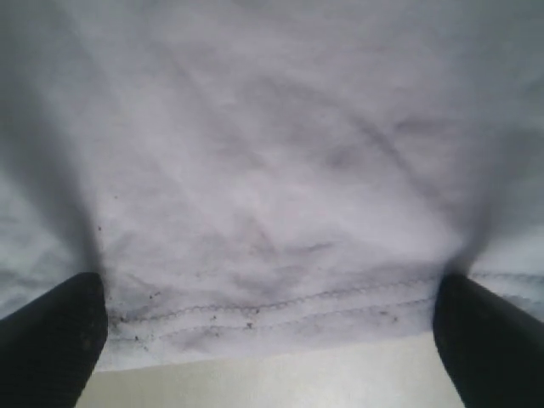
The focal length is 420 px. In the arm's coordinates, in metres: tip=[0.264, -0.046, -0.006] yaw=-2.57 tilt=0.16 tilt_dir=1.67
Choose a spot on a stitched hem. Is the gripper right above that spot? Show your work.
Stitched hem: at (272, 315)
Where the gripper would land: (269, 288)
Gap right in the image: about 0.002 m
Gap up in the image: about -0.011 m
Image right, in the arm's axes = (cos(yaw), sin(yaw)) = (cos(-2.57), sin(-2.57)) = (-0.841, -0.541)
Image up, in the arm's axes = (-sin(yaw), cos(yaw)) = (0.541, -0.841)
Move = gap right * image right + gap up * image up = 0.002 * (-0.841, -0.541) + (-0.011) * (0.541, -0.841) = (-0.008, 0.008) m
Target = tip + move = (0.264, -0.046) + (-0.008, 0.008) = (0.256, -0.038) m
Distance to move = sqrt((-0.008)^2 + 0.008^2) = 0.011 m
Lined up (within 0.02 m)? 0.011 < 0.02, so yes
